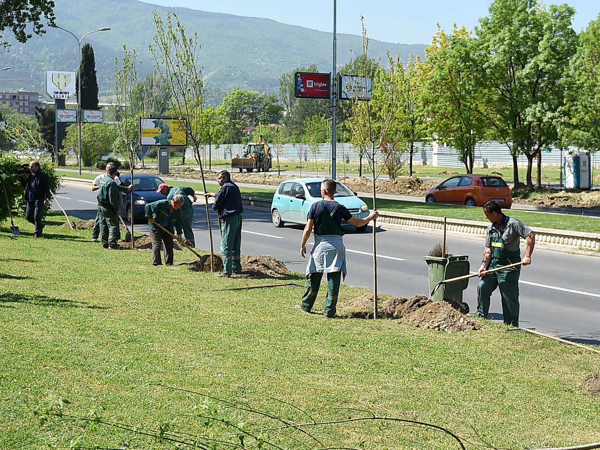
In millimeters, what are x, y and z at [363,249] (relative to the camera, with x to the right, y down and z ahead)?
(1547, 586, 19327)

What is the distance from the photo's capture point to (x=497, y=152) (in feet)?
237

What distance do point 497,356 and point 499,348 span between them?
405 mm

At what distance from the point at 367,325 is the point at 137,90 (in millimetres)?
32260

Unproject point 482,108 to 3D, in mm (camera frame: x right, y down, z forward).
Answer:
(9150, -5825, 39421)

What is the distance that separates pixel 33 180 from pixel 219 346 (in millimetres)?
14100

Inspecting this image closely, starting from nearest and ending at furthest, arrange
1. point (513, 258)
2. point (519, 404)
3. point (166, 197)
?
point (519, 404)
point (513, 258)
point (166, 197)

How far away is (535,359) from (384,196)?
105ft

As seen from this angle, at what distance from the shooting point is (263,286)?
1272 centimetres

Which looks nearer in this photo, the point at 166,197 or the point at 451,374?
the point at 451,374

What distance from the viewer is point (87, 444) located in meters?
5.05

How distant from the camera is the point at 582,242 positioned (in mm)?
19322

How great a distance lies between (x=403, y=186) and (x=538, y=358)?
34.8 metres

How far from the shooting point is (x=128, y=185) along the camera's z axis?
67.9ft

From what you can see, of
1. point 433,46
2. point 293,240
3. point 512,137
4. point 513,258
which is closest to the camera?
point 513,258

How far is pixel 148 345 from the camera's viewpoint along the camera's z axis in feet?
26.9

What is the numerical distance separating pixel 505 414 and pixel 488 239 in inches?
171

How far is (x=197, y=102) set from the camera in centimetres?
1698

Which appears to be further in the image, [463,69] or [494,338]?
[463,69]

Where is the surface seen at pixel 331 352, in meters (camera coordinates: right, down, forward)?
(0.33, 1.29, 8.15)

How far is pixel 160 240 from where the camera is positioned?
50.6 feet

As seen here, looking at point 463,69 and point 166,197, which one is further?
point 463,69

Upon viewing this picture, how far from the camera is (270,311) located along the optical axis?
10491mm
